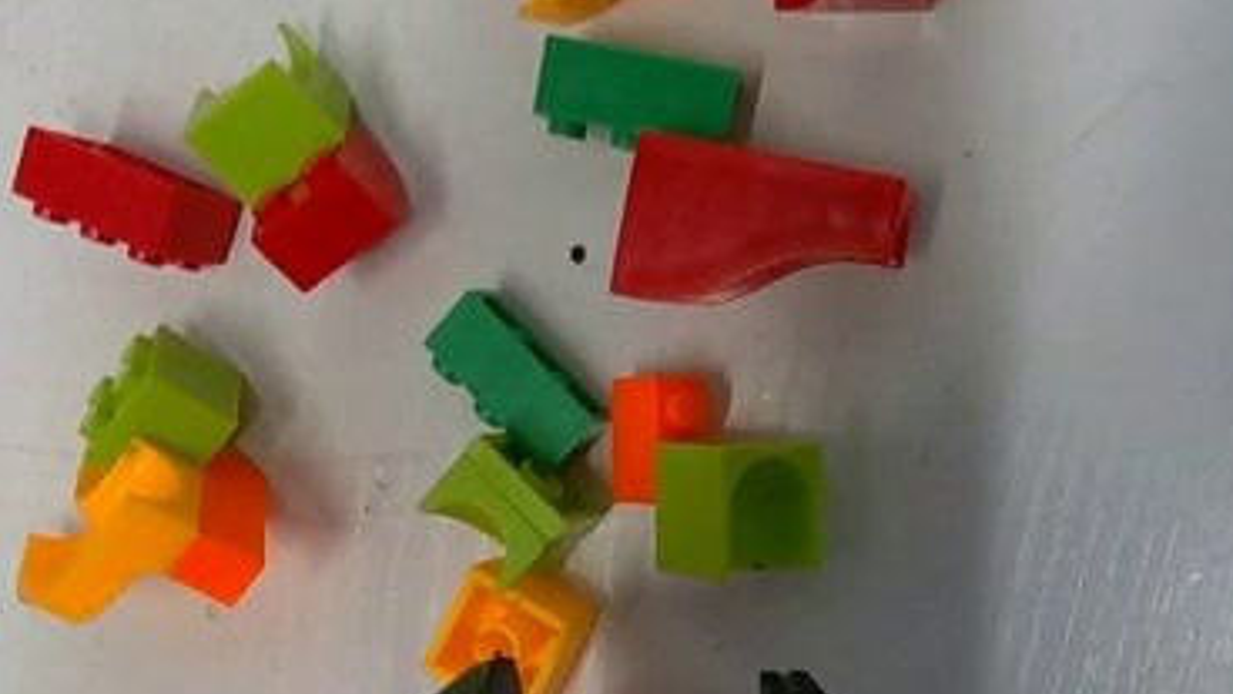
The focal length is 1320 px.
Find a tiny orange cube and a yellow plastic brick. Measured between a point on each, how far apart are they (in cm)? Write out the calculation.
Tiny orange cube: at (665, 424), depth ≈ 16.0 cm
Yellow plastic brick: at (510, 628), depth ≈ 16.7 cm
Difference in the image plane ≈ 3.2 cm
Depth difference = 16.7 - 16.0 = 0.7 cm
Total distance = √(difference in the image plane² + depth difference²) = √(3.2² + 0.7²) = 3.3 cm
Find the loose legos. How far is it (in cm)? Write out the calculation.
Position in the image: (762, 222)
Opposite edges: (626, 213), (905, 251)
Size in pixels = √((905 - 626)² + (251 - 213)²) = 282 px
Physical size ≈ 3.3 cm
Distance = focal length · physical size / size in pixels = 1320 · 3.3 / 282 = 15.4 cm
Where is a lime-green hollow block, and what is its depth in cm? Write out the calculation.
Position in the image: (735, 511)
Opposite edges: (655, 509), (822, 509)
Size in pixels = 822 - 655 = 167 px
Physical size ≈ 2.0 cm
Distance = focal length · physical size / size in pixels = 1320 · 2.0 / 167 = 15.8 cm
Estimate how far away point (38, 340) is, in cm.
19.3
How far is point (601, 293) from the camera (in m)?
0.171
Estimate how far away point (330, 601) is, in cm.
18.6
